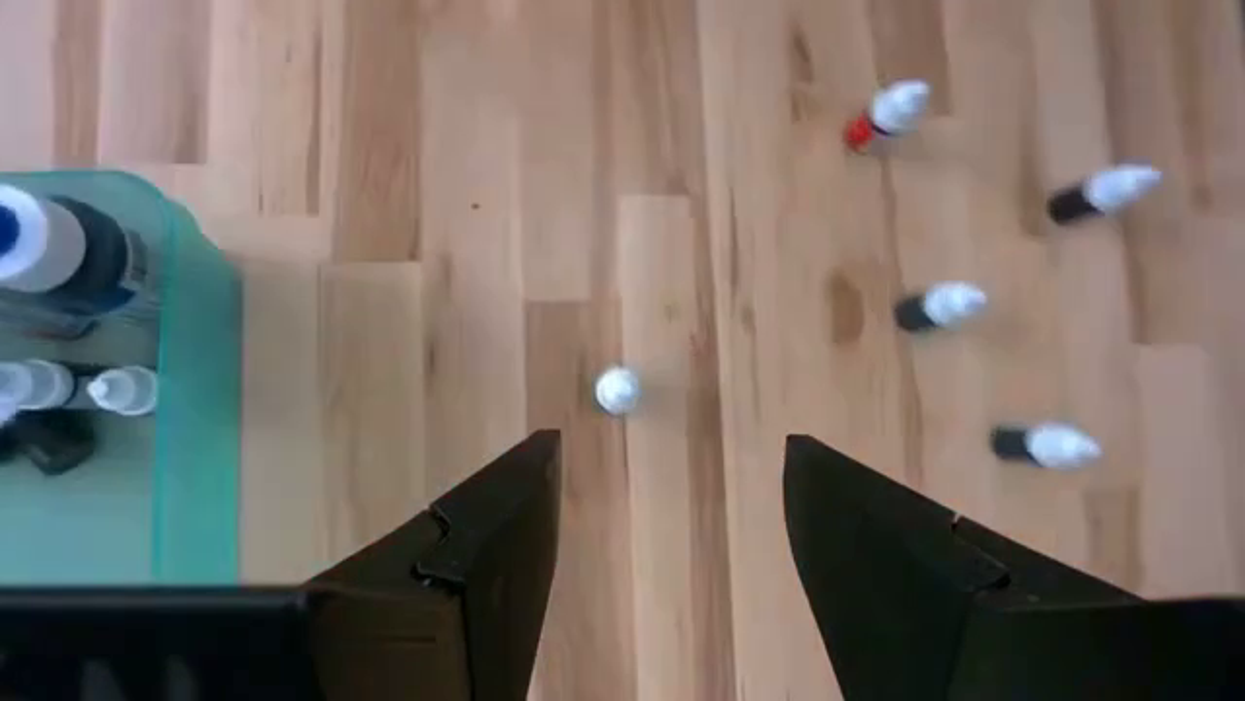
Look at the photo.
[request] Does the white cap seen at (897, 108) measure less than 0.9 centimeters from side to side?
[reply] no
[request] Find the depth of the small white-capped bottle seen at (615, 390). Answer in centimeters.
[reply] Its depth is about 24.1 centimeters.
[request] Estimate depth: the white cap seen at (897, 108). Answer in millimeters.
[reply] The white cap seen at (897, 108) sits about 274 millimeters away.
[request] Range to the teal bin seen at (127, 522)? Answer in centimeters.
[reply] About 25.0 centimeters from the camera.
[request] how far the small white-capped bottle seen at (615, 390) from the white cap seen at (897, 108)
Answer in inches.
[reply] Approximately 6.9 inches.
